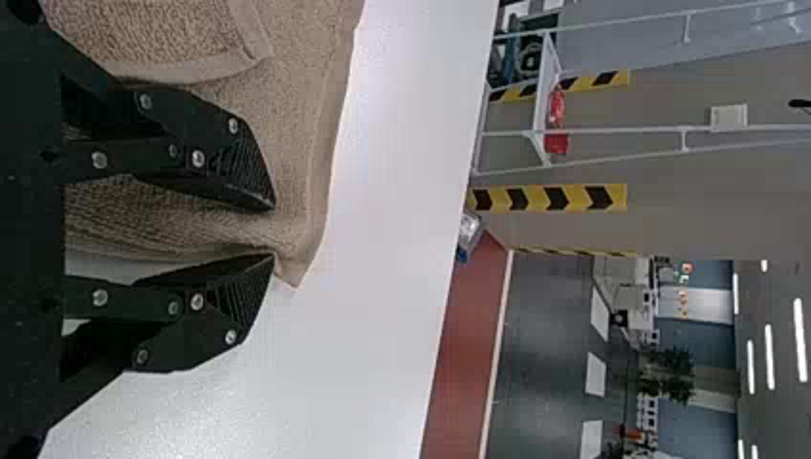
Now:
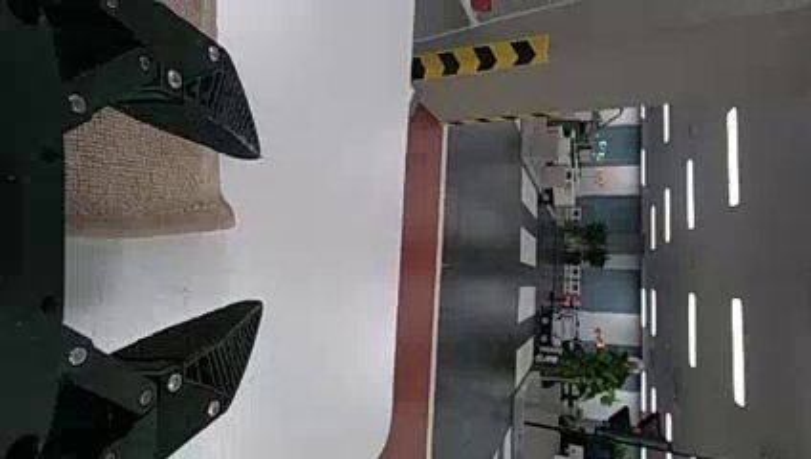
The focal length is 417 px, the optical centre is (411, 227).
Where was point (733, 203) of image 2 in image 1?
out of view
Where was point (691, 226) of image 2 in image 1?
[803, 378]
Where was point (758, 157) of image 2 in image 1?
out of view
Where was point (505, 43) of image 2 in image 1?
[580, 186]
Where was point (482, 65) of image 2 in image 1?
[553, 206]
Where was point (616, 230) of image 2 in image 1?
[704, 361]
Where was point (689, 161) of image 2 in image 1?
[796, 300]
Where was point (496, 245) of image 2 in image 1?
[558, 374]
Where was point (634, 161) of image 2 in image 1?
[724, 286]
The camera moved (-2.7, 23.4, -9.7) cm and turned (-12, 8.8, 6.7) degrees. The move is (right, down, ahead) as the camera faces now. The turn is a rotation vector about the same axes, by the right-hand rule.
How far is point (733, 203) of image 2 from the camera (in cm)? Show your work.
Match in image 1: out of view, so can't triangulate
Estimated depth: about 522.9 cm
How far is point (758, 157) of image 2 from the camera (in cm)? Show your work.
Match in image 1: out of view, so can't triangulate
Estimated depth: about 452.7 cm
